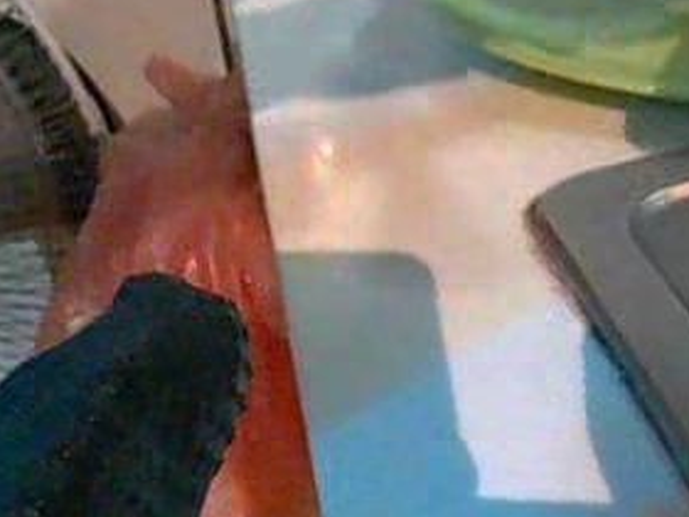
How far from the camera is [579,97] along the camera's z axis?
0.300 m

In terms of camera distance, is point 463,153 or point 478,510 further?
point 463,153

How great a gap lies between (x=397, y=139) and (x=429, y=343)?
10.0 centimetres

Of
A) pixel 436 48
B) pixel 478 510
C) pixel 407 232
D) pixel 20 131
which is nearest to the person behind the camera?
pixel 478 510

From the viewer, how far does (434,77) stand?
337 mm

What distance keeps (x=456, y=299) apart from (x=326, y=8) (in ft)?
0.718

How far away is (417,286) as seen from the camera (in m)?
0.246

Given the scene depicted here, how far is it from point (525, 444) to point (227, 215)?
1.043 ft

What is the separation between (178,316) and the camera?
0.093 metres

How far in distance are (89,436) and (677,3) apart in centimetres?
30.3

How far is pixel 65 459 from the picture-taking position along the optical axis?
72 mm

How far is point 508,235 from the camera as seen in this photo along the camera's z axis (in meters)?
0.253

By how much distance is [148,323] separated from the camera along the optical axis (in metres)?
0.090

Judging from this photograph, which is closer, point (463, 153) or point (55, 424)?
point (55, 424)

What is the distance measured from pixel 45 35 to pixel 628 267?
429 millimetres

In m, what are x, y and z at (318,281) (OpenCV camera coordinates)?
(-0.006, 0.006, 0.258)

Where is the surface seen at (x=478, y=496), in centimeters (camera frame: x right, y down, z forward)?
(2.6, 4.6, 18.9)

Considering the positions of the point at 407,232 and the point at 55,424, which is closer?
the point at 55,424

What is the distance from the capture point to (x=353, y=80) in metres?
0.351

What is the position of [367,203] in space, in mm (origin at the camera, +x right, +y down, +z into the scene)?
(7, -16, 283)

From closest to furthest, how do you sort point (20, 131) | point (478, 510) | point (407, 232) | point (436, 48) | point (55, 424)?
point (55, 424) < point (478, 510) < point (407, 232) < point (436, 48) < point (20, 131)

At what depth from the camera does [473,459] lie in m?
0.196
